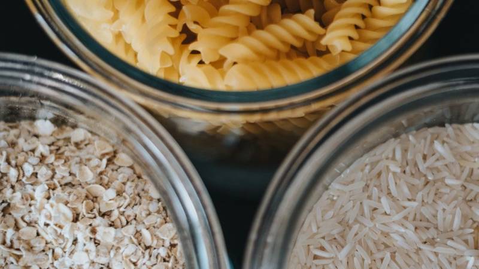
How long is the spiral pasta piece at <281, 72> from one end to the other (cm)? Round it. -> Around 4 cm.
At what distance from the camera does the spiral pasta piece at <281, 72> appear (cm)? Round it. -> Around 26 cm.
